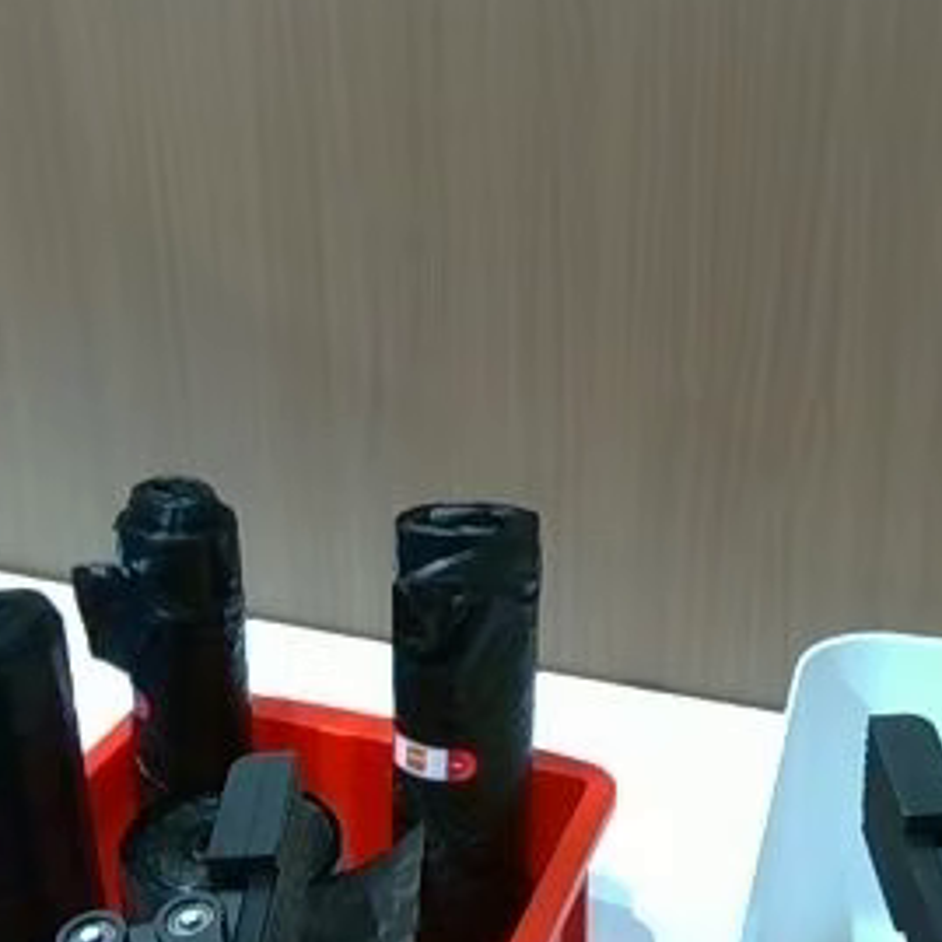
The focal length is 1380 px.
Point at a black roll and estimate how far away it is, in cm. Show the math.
Pixel: (463, 604)
Edge pixels: (397, 756), (530, 756)
Size in pixels = 530 - 397 = 133 px
Actual size ≈ 4.2 cm
Distance = focal length · actual size / size in pixels = 1380 · 4.2 / 133 = 43.6 cm
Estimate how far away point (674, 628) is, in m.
0.633
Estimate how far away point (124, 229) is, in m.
0.660
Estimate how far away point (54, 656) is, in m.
0.366
